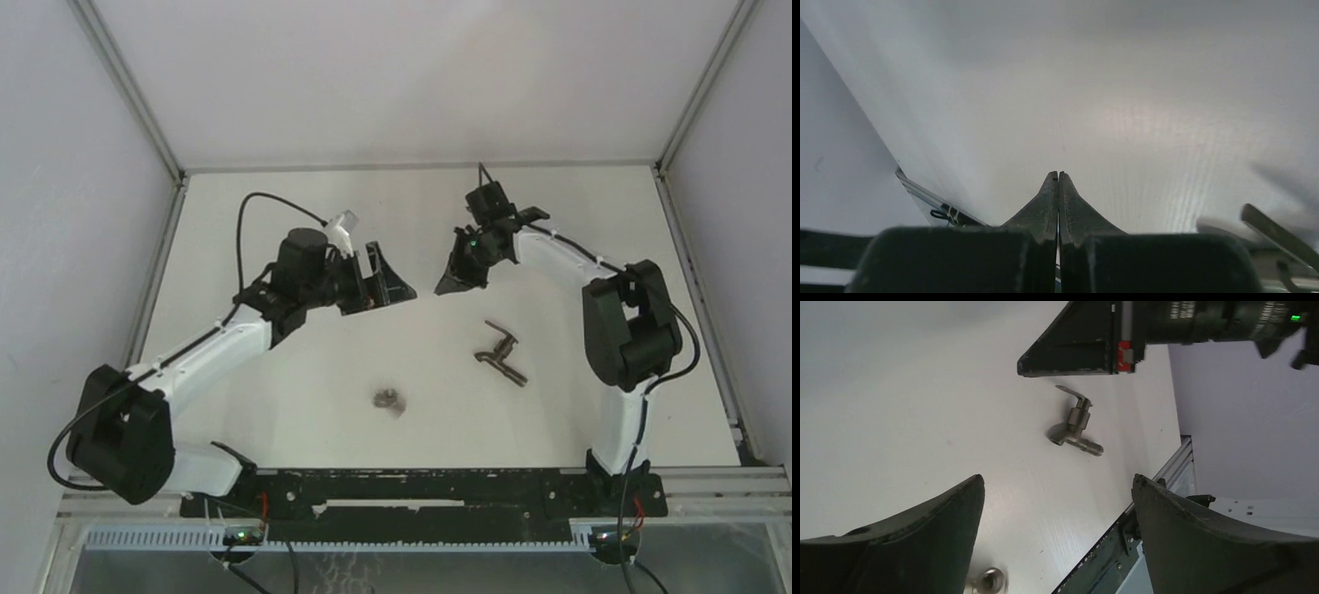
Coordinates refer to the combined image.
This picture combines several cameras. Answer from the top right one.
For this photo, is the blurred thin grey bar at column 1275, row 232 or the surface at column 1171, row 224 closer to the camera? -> The blurred thin grey bar at column 1275, row 232
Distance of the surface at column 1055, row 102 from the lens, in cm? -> 22.9 centimetres
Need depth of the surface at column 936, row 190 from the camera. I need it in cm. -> 59.4 centimetres
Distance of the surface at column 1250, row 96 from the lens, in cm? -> 14.4 centimetres
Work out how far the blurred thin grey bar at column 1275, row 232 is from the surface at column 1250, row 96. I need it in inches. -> 3.2 inches
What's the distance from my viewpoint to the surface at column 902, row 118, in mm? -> 456 millimetres
